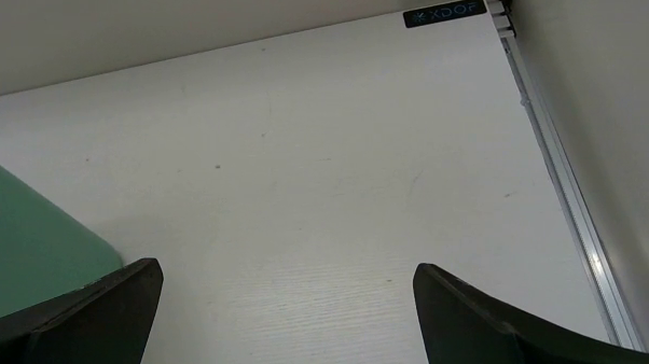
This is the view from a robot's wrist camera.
Given the gripper's current pointing direction, how far ahead of the fingertips is the metal rail at pixel (574, 209)? Tell me briefly. Something like 22.7 cm.
Checking alignment with the metal rail at pixel (574, 209): does the arm go left or right? Tell me briefly. The metal rail at pixel (574, 209)? right.
